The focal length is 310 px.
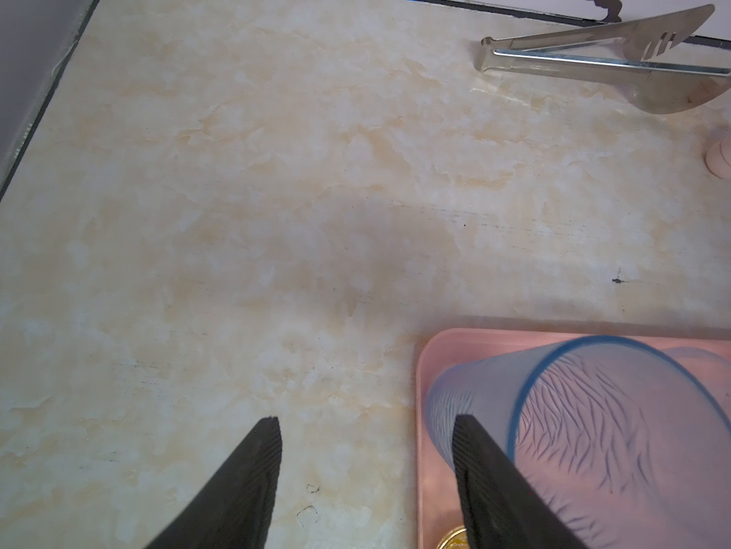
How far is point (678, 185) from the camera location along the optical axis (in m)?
0.30

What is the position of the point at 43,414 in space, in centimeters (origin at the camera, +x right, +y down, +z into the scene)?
(-22.5, 9.1, 21.7)

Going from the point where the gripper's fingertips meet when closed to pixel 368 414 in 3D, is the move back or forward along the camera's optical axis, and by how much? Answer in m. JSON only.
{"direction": "forward", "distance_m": 0.135}

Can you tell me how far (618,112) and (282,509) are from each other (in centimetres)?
46.4

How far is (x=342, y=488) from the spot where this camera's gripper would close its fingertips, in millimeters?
153

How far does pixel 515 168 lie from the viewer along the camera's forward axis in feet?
0.97

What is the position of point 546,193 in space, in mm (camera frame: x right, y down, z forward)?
(172, -73, 290)

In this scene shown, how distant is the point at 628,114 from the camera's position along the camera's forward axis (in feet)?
1.06

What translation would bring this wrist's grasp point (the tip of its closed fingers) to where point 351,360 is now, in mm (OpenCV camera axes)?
(-10, 15, 143)

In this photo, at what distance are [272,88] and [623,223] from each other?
0.36 metres

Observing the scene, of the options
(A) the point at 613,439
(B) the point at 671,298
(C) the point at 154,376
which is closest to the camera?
(A) the point at 613,439

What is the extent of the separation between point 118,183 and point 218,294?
0.438ft

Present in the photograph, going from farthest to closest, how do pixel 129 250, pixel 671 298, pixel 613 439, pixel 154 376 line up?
pixel 671 298, pixel 129 250, pixel 154 376, pixel 613 439

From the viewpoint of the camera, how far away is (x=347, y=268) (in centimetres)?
25.8

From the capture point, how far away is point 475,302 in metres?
0.26

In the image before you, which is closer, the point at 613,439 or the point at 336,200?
the point at 613,439

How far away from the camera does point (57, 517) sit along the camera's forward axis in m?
0.20

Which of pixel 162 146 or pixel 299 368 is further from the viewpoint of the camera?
pixel 162 146

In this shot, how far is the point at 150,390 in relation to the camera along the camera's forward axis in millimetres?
225

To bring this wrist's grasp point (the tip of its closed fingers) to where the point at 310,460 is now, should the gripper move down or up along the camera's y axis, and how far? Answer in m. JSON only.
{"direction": "down", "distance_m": 0.075}

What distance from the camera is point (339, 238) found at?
0.866ft

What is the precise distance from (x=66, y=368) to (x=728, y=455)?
360 mm

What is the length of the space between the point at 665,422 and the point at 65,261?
0.38 m

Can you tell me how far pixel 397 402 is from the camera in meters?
0.23

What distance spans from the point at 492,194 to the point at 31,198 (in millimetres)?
402

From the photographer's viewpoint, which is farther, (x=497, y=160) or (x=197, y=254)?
(x=497, y=160)

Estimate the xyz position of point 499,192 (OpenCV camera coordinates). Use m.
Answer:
(0.126, -0.073, 0.286)
